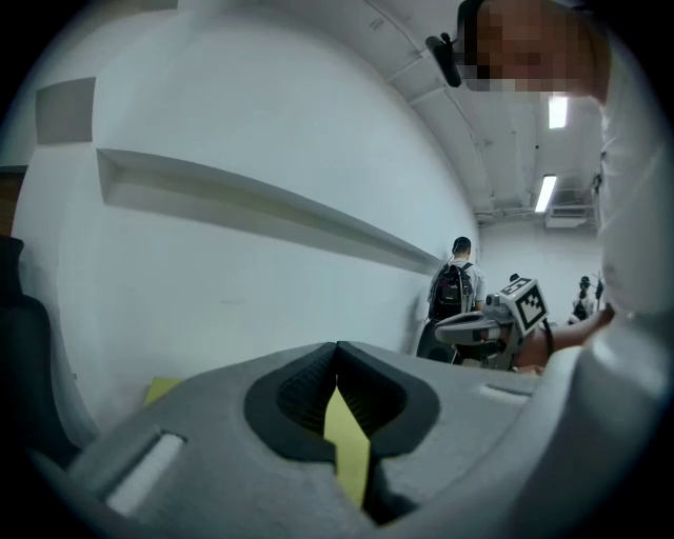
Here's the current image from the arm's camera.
[request] Not the pixel distance, the real one: how far is the surface at (351,133) from the surface at (281,292), in millimeters?
[reply] 880 mm
[request] Not the pixel distance, the real one: how far is the surface at (306,130) from the surface at (256,315), in millimeters?
[reply] 816 mm
[request] Not the pixel distance, the real one: how far is the surface at (318,185) from the surface at (308,287), in millimeters?
[reply] 455 mm
